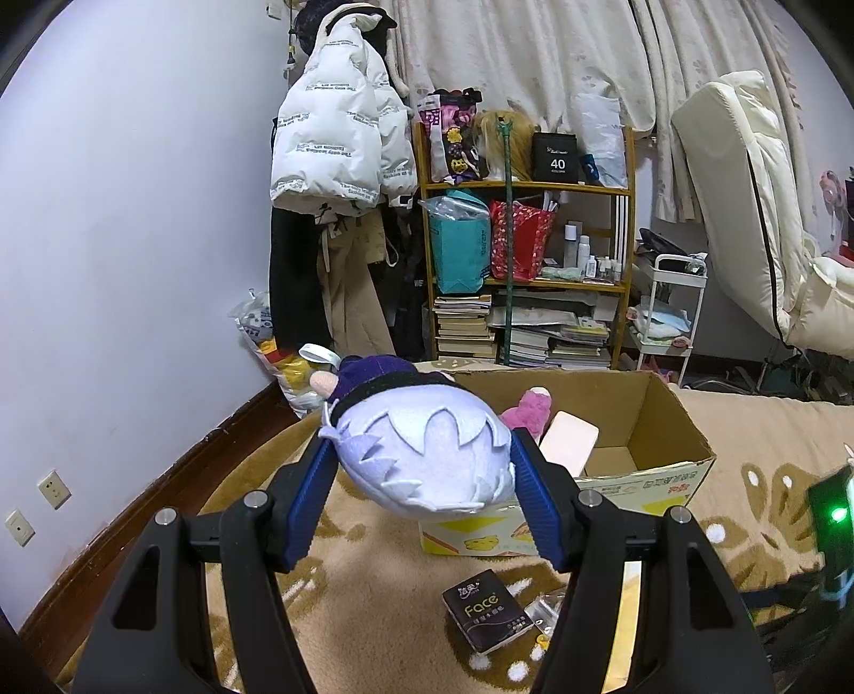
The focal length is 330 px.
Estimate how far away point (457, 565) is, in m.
0.25
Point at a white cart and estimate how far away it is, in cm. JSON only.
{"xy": [695, 266], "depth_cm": 70.2}
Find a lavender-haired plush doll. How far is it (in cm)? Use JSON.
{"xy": [419, 444], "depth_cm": 9.2}
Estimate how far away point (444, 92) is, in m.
0.79
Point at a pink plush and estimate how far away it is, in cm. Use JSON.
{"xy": [532, 413], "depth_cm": 27.8}
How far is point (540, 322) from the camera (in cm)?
109.1
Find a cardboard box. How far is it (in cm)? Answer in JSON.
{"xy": [650, 458], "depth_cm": 28.2}
